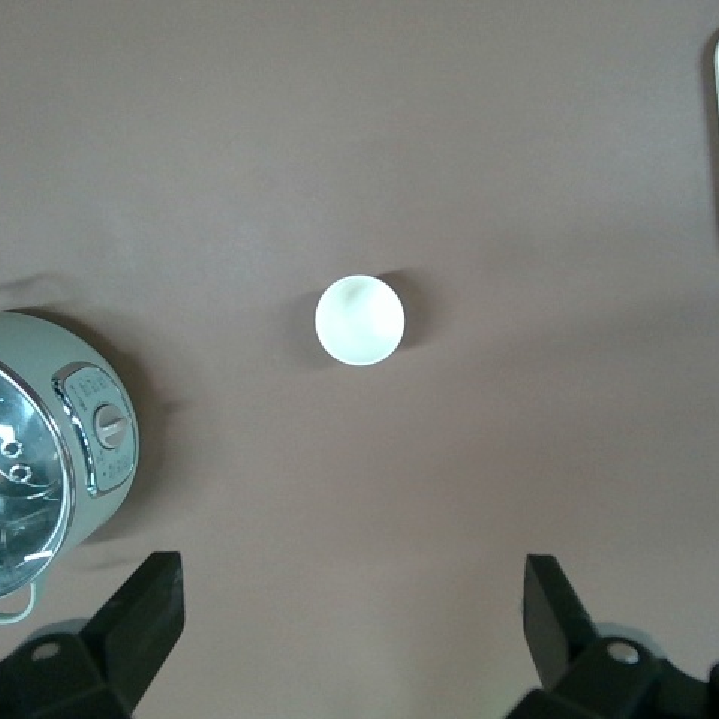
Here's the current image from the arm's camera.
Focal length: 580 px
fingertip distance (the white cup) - 39 centimeters
